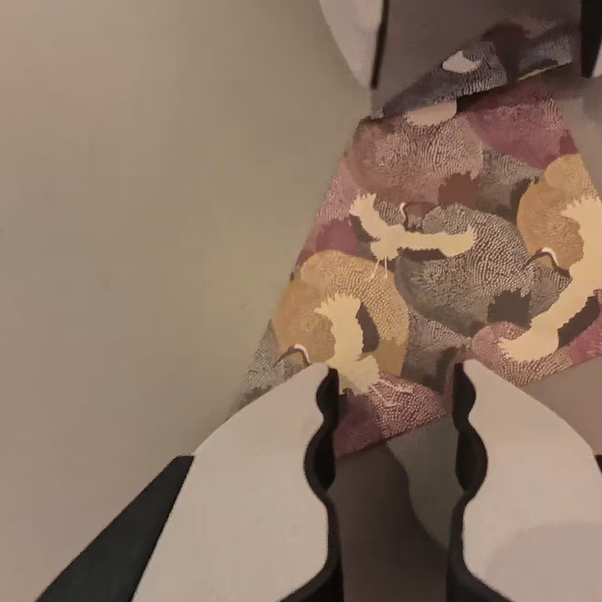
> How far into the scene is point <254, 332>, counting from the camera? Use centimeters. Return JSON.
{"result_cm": 15.9}
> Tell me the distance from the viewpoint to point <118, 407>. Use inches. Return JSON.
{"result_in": 6.4}
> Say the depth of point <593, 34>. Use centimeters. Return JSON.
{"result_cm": 13.6}
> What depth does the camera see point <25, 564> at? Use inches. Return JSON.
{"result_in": 6.1}
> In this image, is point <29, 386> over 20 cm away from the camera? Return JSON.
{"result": false}
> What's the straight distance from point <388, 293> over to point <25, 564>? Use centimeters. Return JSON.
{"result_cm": 13.7}
